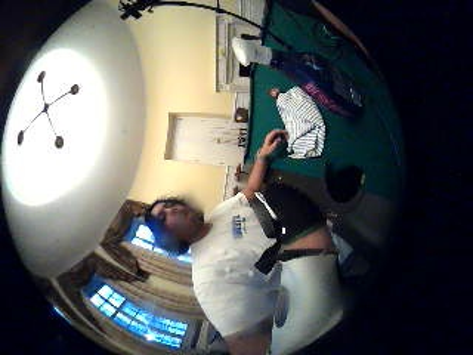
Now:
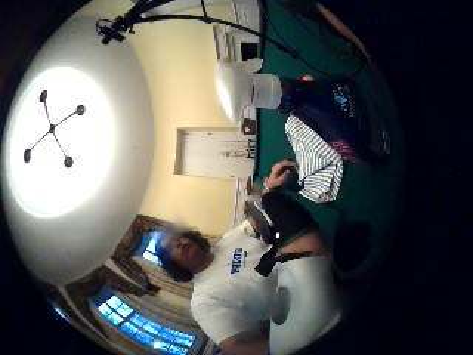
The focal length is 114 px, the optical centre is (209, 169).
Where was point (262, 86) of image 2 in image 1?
[261, 51]
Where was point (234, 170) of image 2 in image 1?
[224, 158]
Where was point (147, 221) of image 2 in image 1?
[136, 205]
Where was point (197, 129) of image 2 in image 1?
[189, 115]
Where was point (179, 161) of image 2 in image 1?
[170, 147]
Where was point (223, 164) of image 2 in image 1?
[214, 151]
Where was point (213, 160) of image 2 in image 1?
[204, 147]
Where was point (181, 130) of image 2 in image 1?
[173, 116]
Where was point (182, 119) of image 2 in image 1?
[175, 104]
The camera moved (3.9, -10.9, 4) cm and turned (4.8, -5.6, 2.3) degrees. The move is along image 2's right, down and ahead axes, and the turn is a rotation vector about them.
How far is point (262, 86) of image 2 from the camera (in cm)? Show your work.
Match in image 1: (261, 51)
Lens distortion: too large to triangulate
Estimated depth ≈ 7.7 cm
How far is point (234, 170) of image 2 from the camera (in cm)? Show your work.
Match in image 1: (224, 158)
Lens distortion: small
Without the rotation = (224, 158) rotated by (-4.8, 5.6, -2.3) degrees = (235, 167)
Disparity in y = 167 - 170 = -3 px, too small to triangulate
Estimated depth ≈ 316.9 cm
